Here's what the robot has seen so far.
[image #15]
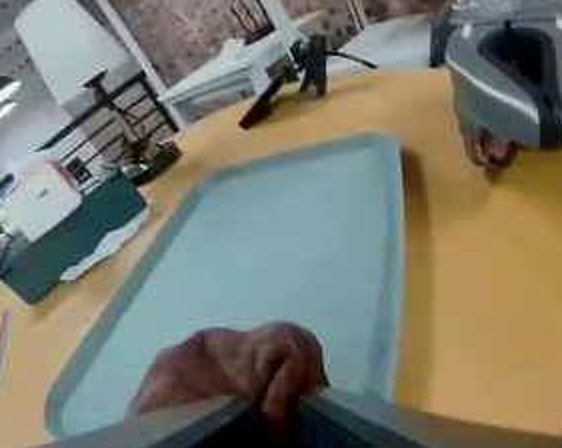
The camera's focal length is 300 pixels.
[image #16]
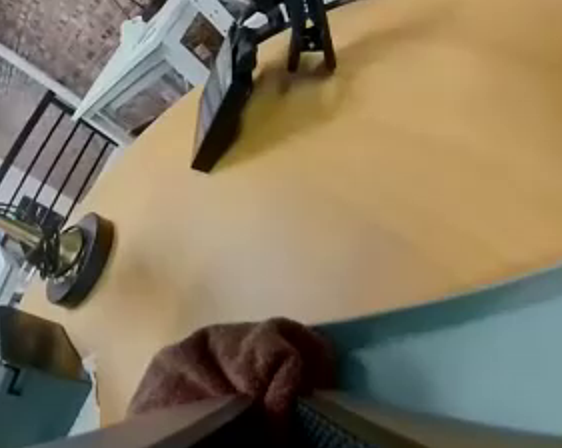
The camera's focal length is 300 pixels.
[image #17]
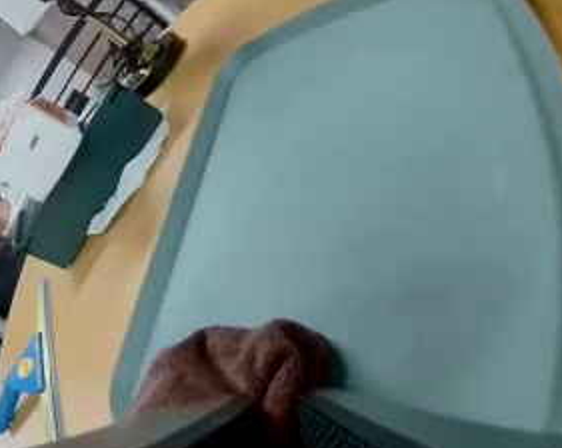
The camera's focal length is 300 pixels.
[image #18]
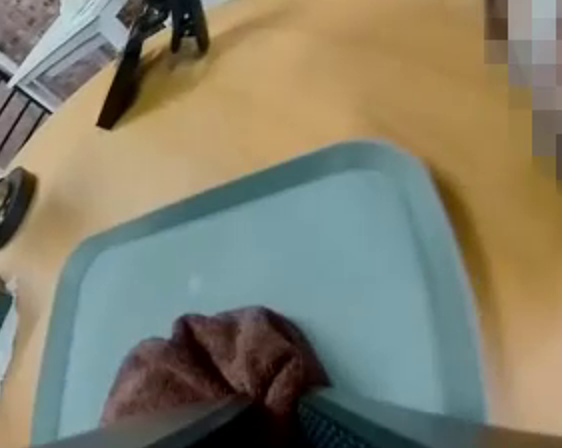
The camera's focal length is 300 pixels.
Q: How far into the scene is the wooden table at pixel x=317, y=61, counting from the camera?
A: ~22.0cm
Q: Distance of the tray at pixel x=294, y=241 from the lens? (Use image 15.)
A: ~25.7cm
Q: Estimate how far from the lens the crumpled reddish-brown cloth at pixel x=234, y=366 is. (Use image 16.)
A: ~11.1cm
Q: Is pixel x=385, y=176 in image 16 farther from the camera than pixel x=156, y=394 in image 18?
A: Yes
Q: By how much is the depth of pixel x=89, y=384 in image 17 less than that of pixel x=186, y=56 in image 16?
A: 64.5cm
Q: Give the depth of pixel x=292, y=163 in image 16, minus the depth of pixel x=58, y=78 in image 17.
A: -253.3cm
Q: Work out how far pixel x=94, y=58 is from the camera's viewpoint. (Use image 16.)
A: ~177.2cm
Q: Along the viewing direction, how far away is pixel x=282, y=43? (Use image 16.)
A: ~30.7cm
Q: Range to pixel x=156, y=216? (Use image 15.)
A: ~39.7cm
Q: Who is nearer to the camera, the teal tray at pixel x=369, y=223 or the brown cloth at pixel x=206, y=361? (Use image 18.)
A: The brown cloth
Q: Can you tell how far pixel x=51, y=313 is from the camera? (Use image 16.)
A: ~30.7cm
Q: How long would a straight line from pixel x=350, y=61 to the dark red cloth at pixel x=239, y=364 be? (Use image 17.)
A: ~20.7cm
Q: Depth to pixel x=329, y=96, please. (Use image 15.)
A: ~48.4cm
